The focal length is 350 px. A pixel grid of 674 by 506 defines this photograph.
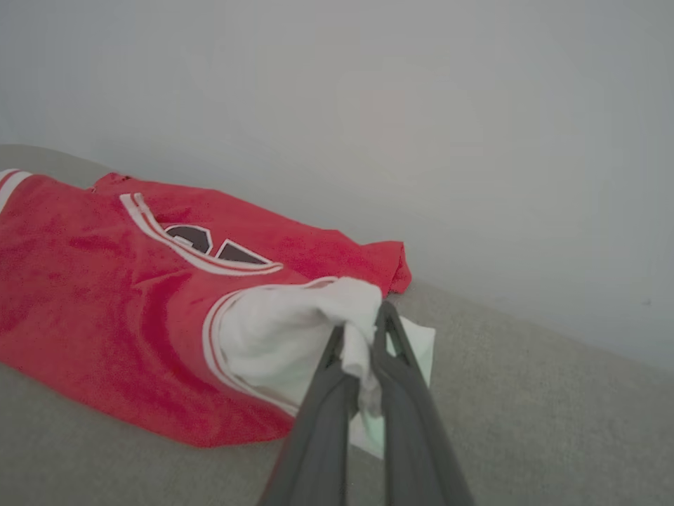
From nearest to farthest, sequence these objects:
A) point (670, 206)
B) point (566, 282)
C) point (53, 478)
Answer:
point (53, 478) < point (670, 206) < point (566, 282)

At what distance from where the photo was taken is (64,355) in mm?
244

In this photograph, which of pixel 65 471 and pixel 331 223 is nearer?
pixel 65 471

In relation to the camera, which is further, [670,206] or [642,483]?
[670,206]

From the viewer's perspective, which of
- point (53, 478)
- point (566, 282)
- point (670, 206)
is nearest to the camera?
point (53, 478)

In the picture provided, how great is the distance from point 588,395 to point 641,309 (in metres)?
0.232

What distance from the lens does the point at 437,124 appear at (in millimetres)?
344

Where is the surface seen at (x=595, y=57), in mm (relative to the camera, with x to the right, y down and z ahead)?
(206, -157, 259)

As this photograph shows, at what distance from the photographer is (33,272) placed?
0.285m

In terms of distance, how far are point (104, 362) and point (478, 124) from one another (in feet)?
1.200

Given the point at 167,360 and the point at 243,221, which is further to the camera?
the point at 243,221

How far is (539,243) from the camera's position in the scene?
388mm

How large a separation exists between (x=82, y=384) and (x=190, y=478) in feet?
0.318

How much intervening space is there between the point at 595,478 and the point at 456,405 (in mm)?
95

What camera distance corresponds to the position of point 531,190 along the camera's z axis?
0.352 meters

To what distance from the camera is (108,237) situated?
310 millimetres

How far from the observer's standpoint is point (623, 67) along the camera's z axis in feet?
0.838

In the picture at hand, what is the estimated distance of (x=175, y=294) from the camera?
26.5cm

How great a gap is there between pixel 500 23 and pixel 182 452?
382 millimetres

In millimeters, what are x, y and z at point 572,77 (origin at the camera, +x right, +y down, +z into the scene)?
(197, -147, 274)

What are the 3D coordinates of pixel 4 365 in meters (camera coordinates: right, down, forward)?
(-0.231, 0.078, 0.246)

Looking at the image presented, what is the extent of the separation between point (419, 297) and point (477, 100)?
0.192 meters

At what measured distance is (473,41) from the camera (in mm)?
285
